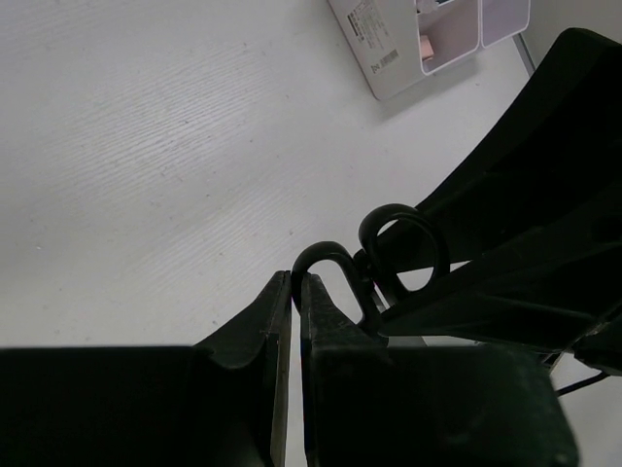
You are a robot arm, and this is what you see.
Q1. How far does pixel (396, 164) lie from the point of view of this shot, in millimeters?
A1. 418 millimeters

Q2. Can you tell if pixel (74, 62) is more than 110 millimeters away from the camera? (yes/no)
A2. yes

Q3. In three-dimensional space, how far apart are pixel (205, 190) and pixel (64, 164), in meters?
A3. 0.10 meters

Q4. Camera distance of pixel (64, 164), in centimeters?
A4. 28 centimeters

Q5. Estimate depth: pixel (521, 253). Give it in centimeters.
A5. 13 centimeters

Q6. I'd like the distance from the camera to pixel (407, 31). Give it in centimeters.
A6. 33 centimeters

